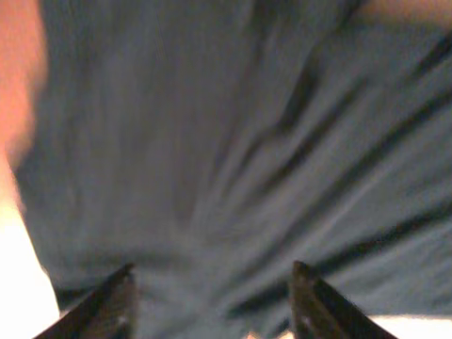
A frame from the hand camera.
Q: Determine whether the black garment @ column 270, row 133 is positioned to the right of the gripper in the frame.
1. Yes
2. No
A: 1
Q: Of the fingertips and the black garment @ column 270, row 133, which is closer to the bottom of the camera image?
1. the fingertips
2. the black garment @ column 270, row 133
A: 1
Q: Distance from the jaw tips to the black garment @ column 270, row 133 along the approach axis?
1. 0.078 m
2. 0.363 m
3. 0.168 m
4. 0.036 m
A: 3
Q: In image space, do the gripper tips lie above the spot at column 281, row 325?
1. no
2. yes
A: 2
